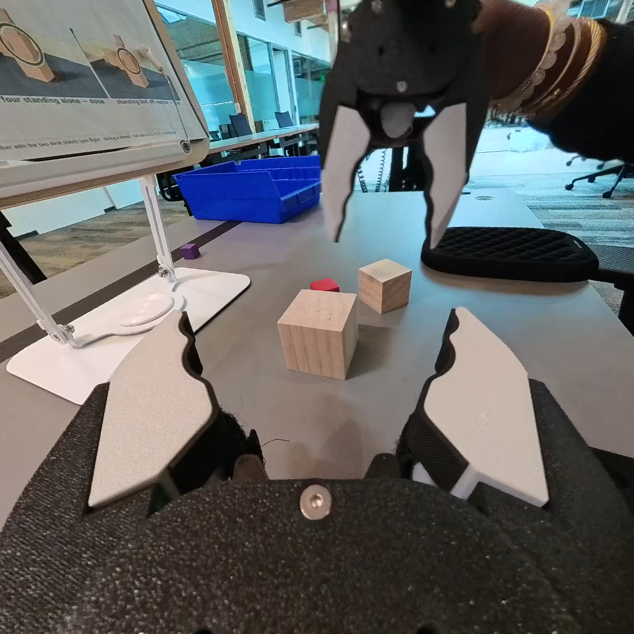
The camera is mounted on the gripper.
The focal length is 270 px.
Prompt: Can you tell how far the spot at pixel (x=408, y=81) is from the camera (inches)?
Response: Looks like 6.6 in.

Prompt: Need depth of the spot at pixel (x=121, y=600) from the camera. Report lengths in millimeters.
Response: About 39 mm from the camera.

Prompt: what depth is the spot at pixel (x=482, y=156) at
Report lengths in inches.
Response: I'd say 175.2 in.

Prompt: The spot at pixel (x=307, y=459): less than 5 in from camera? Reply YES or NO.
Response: NO.

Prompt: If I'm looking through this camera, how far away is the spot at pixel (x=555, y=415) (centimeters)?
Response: The camera is 6.9 cm from the spot at pixel (x=555, y=415).

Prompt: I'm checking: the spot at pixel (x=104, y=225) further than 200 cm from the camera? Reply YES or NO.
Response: YES.

